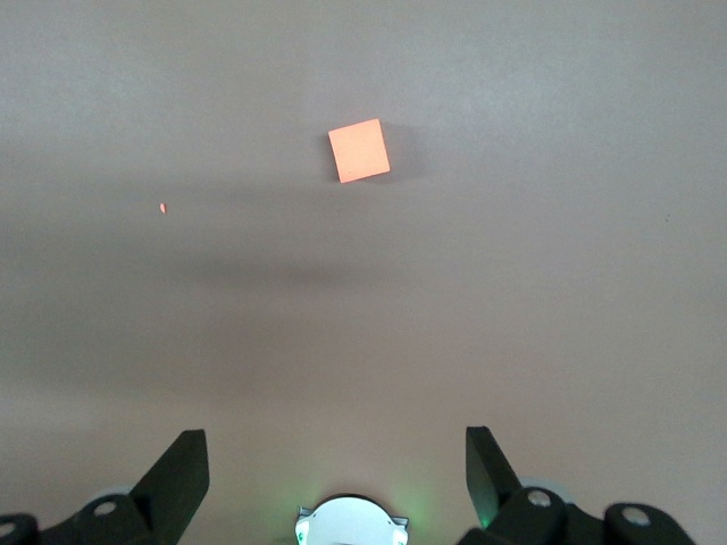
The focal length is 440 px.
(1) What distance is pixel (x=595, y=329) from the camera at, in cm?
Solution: approx. 61.0 cm
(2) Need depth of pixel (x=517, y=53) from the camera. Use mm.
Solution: approx. 514 mm
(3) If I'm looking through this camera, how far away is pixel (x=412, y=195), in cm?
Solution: approx. 57.5 cm
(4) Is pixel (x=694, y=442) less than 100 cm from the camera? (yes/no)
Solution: yes
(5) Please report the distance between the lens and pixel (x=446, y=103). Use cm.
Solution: approx. 53.7 cm
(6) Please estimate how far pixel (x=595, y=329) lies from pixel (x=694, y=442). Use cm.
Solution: approx. 24.7 cm
